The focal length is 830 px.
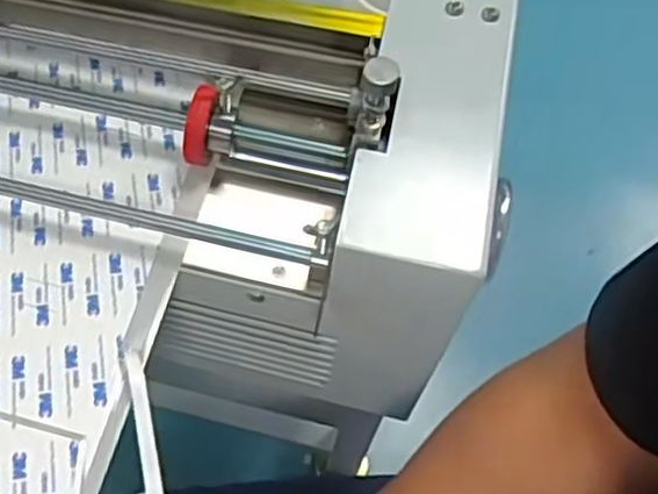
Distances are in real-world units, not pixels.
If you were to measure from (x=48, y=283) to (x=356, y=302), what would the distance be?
17.1cm

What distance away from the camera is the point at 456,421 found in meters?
0.456

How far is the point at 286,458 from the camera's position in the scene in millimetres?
1139

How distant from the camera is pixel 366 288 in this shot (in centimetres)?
43.6

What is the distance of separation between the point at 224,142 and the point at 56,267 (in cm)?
12.2

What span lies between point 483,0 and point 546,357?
0.660 ft

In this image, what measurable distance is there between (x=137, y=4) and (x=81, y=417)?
249mm

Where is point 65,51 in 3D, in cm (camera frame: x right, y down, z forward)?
(-17.3, -12.8, 51.6)

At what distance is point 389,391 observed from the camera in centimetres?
57.4

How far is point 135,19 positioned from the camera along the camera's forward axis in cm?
49.7

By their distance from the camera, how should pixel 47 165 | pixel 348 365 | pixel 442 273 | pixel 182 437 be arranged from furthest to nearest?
pixel 182 437 > pixel 348 365 > pixel 47 165 > pixel 442 273

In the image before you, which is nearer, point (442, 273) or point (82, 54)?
point (442, 273)

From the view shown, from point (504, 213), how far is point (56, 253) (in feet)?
1.305

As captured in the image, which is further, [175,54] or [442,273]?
[175,54]

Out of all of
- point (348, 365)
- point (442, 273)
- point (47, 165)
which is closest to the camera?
point (442, 273)

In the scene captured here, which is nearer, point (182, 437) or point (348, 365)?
point (348, 365)

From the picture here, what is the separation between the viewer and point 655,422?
0.385m

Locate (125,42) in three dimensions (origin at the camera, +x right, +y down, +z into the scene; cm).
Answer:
(-12.9, -12.9, 50.1)

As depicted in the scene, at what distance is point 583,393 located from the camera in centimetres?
42.1

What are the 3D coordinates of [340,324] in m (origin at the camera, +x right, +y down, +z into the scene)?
(0.005, 0.044, 0.493)

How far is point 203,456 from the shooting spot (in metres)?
1.112

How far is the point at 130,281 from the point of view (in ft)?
1.484

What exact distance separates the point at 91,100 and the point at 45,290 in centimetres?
12.1
